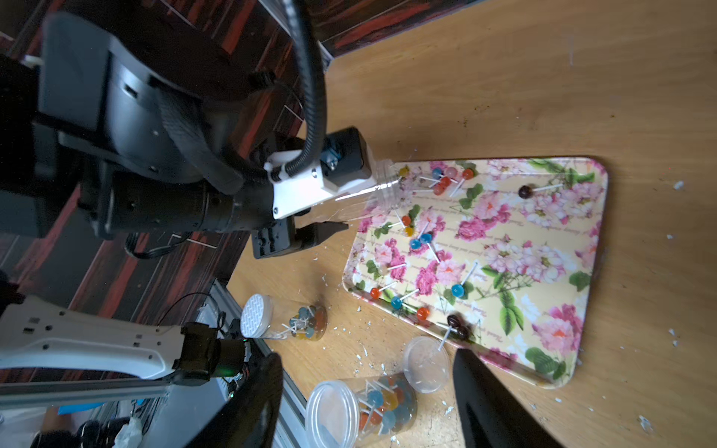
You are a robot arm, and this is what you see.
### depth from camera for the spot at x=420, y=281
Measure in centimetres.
33.1 centimeters

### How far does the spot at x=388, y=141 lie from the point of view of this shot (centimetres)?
47.2 centimeters

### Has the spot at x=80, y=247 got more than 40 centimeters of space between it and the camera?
yes

